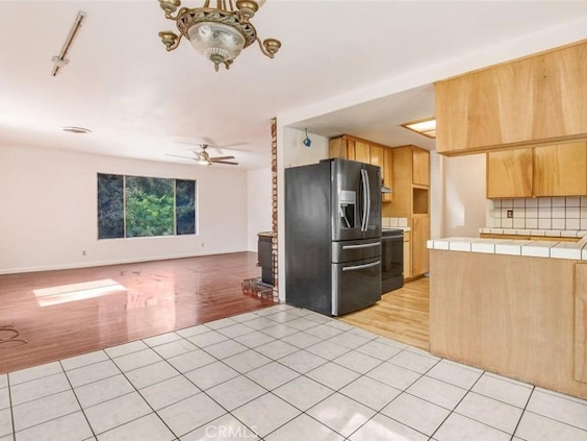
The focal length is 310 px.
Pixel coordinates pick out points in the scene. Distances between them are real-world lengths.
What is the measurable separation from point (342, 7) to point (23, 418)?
3147 mm

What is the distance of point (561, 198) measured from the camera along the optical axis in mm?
3853

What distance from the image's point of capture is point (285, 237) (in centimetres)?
411

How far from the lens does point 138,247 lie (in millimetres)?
7874

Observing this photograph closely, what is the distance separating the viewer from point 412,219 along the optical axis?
5308 mm

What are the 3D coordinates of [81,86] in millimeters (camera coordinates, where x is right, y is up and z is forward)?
(-2179, 1382, 3231)

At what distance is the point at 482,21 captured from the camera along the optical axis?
207 cm

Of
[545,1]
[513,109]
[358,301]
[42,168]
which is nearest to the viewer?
[545,1]

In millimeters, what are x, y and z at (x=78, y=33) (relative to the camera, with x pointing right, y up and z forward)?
(-1552, 1347, 2268)

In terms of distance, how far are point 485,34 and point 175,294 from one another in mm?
4702

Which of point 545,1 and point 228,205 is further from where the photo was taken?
point 228,205

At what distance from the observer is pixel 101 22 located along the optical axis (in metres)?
2.14

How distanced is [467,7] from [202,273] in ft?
19.1

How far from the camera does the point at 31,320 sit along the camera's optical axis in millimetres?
3566

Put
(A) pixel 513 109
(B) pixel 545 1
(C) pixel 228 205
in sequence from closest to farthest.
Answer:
(B) pixel 545 1
(A) pixel 513 109
(C) pixel 228 205

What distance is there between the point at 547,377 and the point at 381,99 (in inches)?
105

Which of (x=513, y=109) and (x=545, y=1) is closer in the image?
(x=545, y=1)

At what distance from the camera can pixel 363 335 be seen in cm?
302

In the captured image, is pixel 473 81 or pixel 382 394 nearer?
pixel 382 394

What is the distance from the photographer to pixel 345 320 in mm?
3463

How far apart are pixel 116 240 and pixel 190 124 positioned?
437cm

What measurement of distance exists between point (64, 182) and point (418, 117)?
7.22m

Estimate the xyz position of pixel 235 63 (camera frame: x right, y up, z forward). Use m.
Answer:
(-0.50, 1.36, 2.69)
